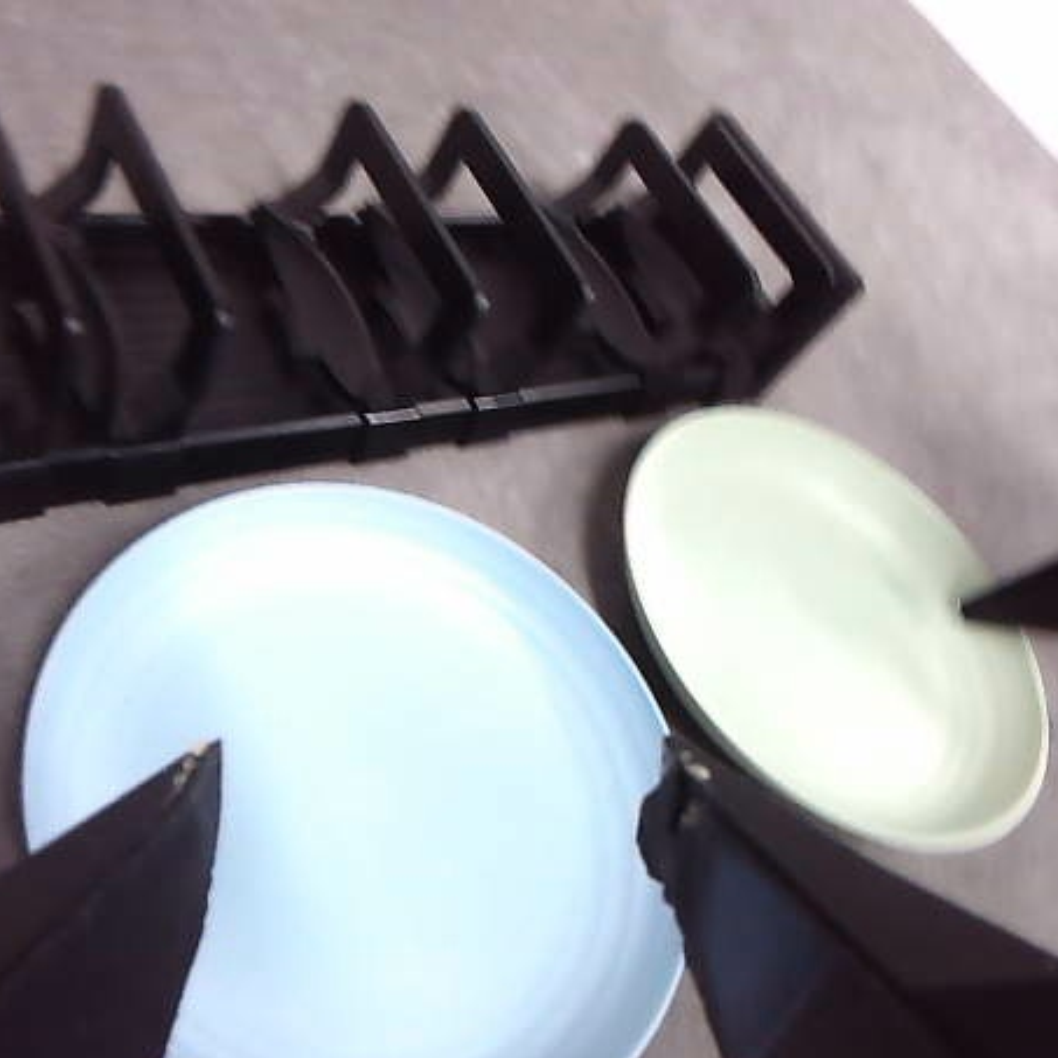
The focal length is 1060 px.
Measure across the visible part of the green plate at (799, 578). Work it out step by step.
True size ≈ 20.1 cm
Edges: (647, 445), (1020, 818)
Apparent size = sqrt((1020 - 647)^2 + (818 - 445)^2) = 528 px
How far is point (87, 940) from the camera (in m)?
0.093
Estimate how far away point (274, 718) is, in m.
0.329
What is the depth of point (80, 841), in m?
0.103
